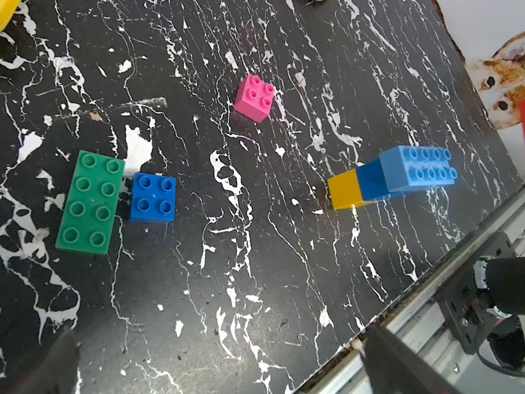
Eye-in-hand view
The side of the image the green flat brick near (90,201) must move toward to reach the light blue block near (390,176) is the right.
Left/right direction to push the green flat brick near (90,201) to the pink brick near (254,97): right.
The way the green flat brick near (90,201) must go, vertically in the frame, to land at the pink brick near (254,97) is up.
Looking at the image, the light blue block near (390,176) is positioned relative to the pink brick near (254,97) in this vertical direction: down.
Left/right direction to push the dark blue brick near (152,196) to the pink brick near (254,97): right.
